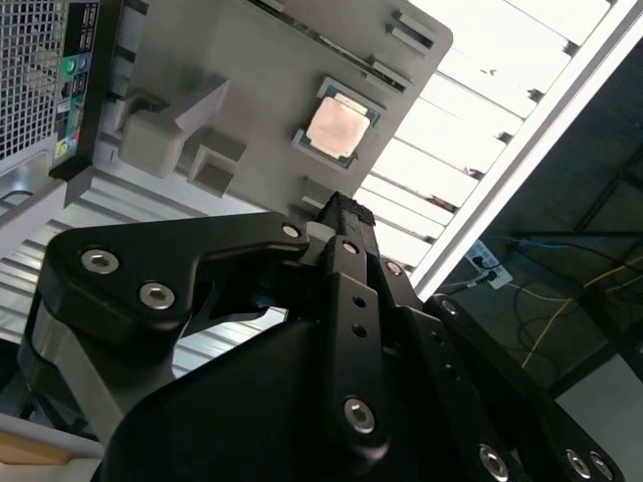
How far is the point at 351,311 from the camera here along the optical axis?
0.293ft

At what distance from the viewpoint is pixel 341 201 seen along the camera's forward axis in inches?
6.65

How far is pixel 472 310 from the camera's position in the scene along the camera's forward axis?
1508mm

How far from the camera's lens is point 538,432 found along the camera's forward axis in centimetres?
8.8

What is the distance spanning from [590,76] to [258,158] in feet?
0.929

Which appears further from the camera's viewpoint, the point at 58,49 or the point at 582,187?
the point at 582,187

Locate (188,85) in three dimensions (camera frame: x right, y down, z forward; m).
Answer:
(-0.110, -0.127, 0.330)

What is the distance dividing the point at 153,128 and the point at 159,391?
0.181 meters

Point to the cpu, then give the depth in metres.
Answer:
(337, 125), 0.327 metres

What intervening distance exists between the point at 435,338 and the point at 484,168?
1.006 feet

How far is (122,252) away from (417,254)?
1.206 ft

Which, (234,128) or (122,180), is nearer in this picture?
(234,128)

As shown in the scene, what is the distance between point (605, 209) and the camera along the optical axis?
48.20 inches

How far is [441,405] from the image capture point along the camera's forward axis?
76 millimetres

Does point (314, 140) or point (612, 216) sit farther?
point (612, 216)

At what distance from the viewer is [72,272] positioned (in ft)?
0.225

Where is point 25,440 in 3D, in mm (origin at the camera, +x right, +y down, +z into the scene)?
(-660, 454, 883)

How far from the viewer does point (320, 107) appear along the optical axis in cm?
32.1
